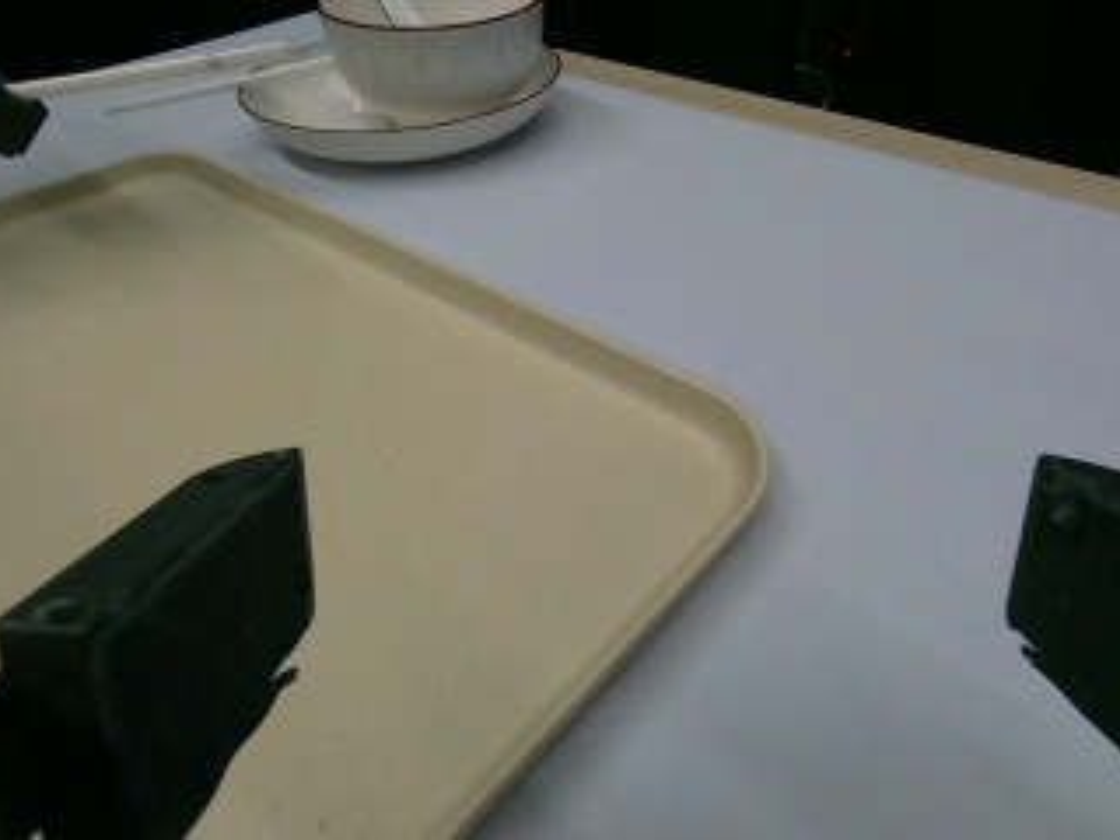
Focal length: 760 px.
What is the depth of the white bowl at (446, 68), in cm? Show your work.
Real size ≈ 10.2 cm
Edge pixels: (334, 59), (537, 59)
Size in pixels = 537 - 334 = 203 px
Depth = focal length × real size / size in pixels = 760 × 10.2 / 203 = 38.2 cm
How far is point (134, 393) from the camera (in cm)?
26.6
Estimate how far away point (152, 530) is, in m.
0.07
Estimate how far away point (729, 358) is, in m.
0.27
